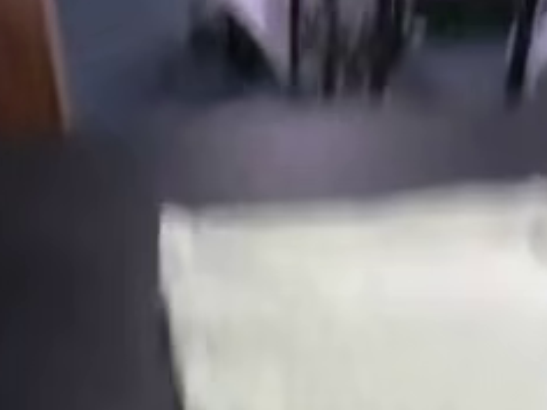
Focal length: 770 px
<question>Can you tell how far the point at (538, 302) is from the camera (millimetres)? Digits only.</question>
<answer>456</answer>
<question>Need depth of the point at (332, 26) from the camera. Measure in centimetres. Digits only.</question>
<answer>244.5</answer>
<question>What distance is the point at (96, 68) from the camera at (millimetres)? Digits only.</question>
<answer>3589</answer>
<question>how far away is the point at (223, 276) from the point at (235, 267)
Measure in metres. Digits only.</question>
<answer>0.014</answer>
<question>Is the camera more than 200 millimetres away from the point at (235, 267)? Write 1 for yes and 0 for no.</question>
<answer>1</answer>
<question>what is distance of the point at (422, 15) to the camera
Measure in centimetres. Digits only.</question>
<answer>414.3</answer>
